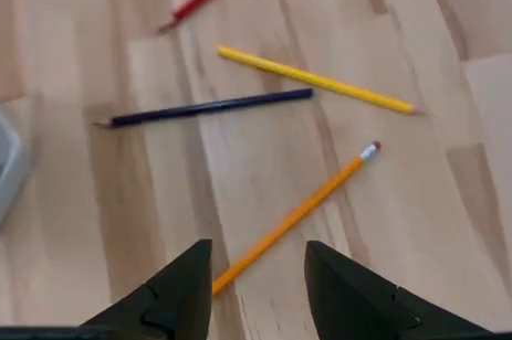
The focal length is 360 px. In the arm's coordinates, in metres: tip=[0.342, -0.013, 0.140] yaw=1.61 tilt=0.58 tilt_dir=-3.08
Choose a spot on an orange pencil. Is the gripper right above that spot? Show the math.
Orange pencil: pixel (322, 193)
Spot straight below the gripper: (251, 271)
Gap right in the picture ≈ 0.054 m
Gap up in the picture ≈ 0.058 m
Picture right, in the arm's axes = (cos(yaw), sin(yaw)) = (cos(1.61), sin(1.61)) = (-0.039, 0.999)
Picture up, in the arm's axes = (-sin(yaw), cos(yaw)) = (-0.999, -0.039)
Move = gap right * picture right + gap up * picture up = 0.054 * (-0.039, 0.999) + 0.058 * (-0.999, -0.039) = (-0.060, 0.052) m
New position = tip + move = (0.342, -0.013) + (-0.060, 0.052) = (0.282, 0.039) m
Distance to move = sqrt((-0.060)^2 + 0.052^2) = 0.079 m
Lined up (within 0.02 m)? 0.079 >= 0.02, so no
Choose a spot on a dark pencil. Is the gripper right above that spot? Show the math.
Dark pencil: pixel (213, 106)
Spot straight below the gripper: (251, 271)
Gap right in the picture ≈ -0.028 m
Gap up in the picture ≈ 0.129 m
Picture right, in the arm's axes = (cos(yaw), sin(yaw)) = (cos(1.61), sin(1.61)) = (-0.039, 0.999)
Picture up, in the arm's axes = (-sin(yaw), cos(yaw)) = (-0.999, -0.039)
Move = gap right * picture right + gap up * picture up = -0.028 * (-0.039, 0.999) + 0.129 * (-0.999, -0.039) = (-0.128, -0.033) m
New position = tip + move = (0.342, -0.013) + (-0.128, -0.033) = (0.214, -0.046) m
Distance to move = sqrt((-0.128)^2 + (-0.033)^2) = 0.132 m
Lined up (within 0.02 m)? 0.132 >= 0.02, so no
